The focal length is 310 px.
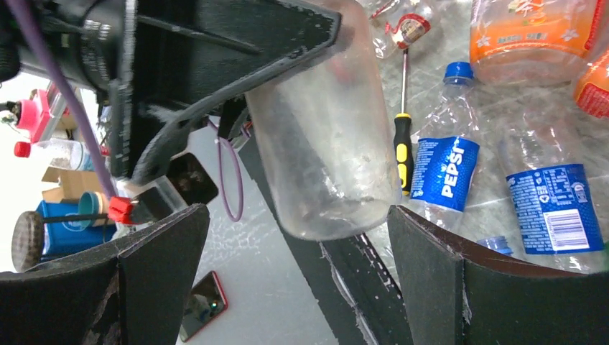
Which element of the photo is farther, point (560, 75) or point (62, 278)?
point (560, 75)

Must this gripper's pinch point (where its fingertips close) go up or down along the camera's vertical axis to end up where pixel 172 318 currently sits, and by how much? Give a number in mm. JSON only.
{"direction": "down", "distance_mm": 34}

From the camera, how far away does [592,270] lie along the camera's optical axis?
0.265 meters

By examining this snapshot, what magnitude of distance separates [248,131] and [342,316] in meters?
0.342

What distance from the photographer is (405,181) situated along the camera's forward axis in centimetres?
37.6

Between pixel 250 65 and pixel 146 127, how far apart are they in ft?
0.187

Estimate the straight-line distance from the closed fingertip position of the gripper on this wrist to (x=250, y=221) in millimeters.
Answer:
412

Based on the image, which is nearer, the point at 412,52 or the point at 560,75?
the point at 560,75

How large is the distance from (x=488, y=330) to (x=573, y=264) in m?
0.281

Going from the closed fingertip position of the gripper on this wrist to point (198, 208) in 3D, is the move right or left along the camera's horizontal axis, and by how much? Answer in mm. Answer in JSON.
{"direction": "left", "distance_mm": 43}

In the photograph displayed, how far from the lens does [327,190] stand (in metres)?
0.146

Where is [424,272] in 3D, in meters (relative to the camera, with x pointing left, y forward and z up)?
(-0.037, 0.101, -0.033)

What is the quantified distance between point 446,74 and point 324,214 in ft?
0.968

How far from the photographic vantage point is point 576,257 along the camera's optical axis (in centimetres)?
26.3

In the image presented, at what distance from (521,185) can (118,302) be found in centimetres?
32.7

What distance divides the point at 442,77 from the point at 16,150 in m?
0.796

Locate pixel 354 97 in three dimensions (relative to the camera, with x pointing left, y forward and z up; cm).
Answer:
(-2.0, 14.0, 3.3)

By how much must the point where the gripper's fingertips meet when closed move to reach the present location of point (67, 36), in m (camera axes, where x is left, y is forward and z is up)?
(0.122, 0.014, 0.090)

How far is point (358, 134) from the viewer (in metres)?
0.143

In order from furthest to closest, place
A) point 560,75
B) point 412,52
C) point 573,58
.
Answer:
point 412,52 → point 560,75 → point 573,58

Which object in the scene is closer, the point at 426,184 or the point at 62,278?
the point at 62,278

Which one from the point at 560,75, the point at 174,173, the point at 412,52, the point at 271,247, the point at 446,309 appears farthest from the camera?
the point at 271,247

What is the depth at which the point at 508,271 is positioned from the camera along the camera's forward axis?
6.6 centimetres

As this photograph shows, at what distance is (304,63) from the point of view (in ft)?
0.442

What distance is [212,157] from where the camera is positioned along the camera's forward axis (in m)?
0.616

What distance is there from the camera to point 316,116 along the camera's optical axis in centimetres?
14.0

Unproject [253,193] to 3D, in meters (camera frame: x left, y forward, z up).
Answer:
(0.100, 0.547, -0.040)
